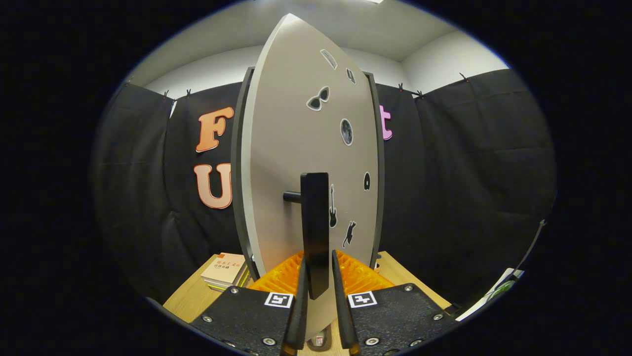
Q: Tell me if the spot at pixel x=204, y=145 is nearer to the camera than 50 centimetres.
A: no
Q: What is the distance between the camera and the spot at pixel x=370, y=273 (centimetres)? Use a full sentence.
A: Relative to the camera, the spot at pixel x=370, y=273 sits at a depth of 9.0 centimetres.
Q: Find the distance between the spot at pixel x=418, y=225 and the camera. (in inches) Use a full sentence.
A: Along the camera's viewing axis, the spot at pixel x=418, y=225 is 36.3 inches out.
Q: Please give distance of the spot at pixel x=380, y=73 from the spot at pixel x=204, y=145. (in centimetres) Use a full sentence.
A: A straight line from the spot at pixel x=380, y=73 to the spot at pixel x=204, y=145 would be 133.6 centimetres long.
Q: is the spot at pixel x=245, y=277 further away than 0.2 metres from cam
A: yes
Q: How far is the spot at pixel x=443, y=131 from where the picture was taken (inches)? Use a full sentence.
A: The spot at pixel x=443, y=131 sits 31.1 inches from the camera.
